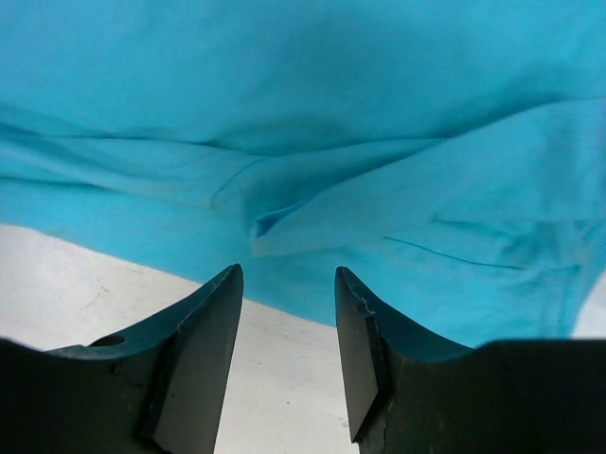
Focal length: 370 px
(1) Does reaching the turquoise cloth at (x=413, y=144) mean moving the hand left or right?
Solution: right
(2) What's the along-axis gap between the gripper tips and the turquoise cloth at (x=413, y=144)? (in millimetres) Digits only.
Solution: 75
